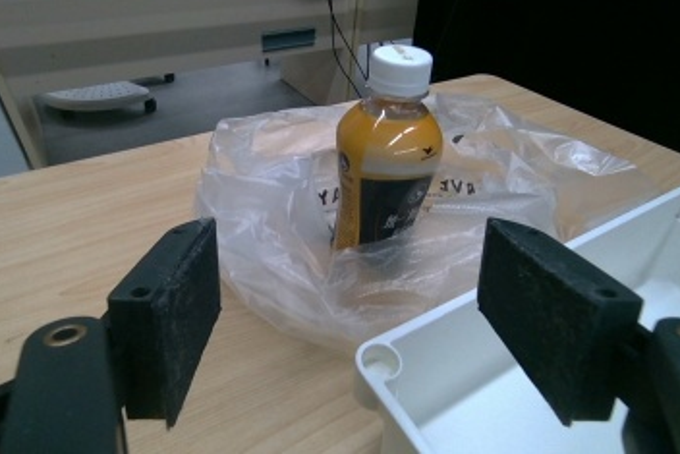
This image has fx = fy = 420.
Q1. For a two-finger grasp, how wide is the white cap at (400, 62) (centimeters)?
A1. The white cap at (400, 62) is approximately 2.9 cm in width.

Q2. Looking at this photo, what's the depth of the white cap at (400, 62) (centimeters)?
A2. In camera coordinates, the white cap at (400, 62) has a depth of 19.6 cm.

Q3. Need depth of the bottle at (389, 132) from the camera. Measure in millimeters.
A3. Along the camera's viewing axis, the bottle at (389, 132) is 209 mm out.

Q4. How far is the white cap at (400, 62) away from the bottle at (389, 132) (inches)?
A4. As the crow flies, the white cap at (400, 62) to the bottle at (389, 132) is 1.3 in.

